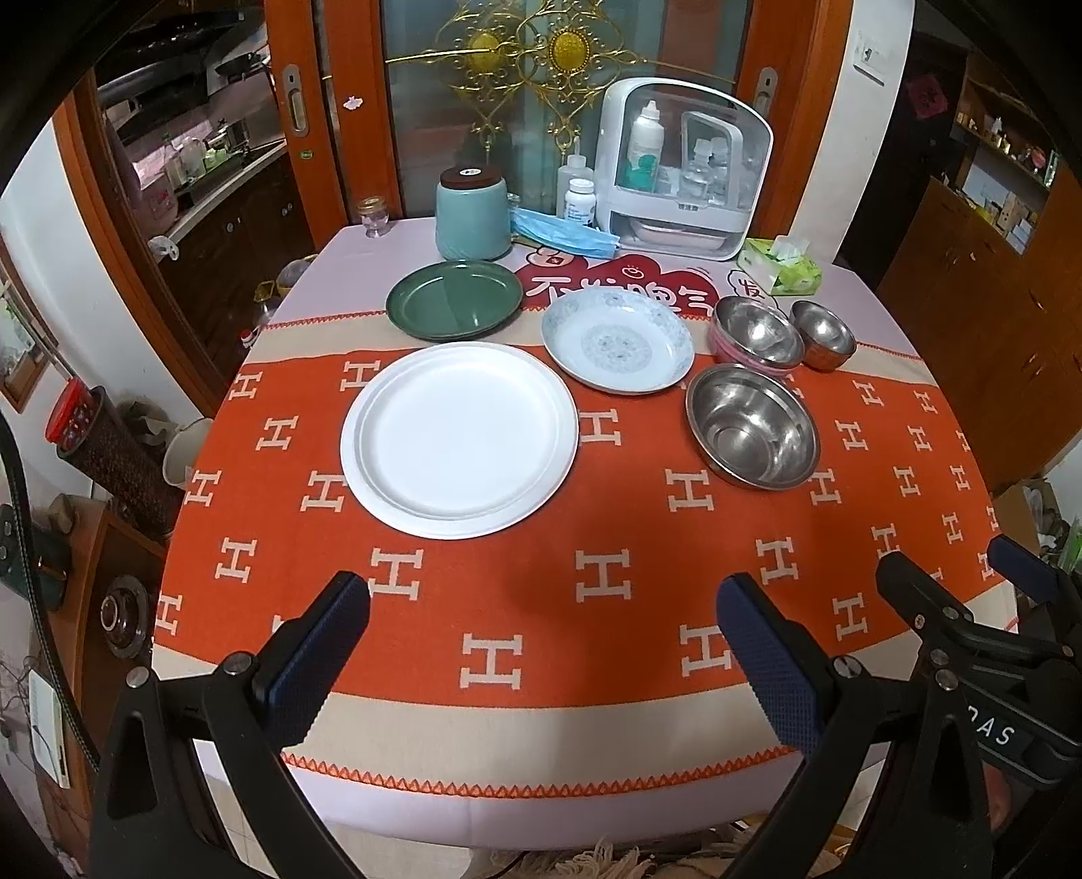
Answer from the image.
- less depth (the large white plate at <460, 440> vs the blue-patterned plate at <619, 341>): The large white plate
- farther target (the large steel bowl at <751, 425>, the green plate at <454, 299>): The green plate
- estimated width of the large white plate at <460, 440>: 230 millimetres
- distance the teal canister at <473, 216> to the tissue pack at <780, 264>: 484 millimetres
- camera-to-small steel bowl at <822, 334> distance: 478 millimetres
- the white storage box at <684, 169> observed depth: 514 millimetres
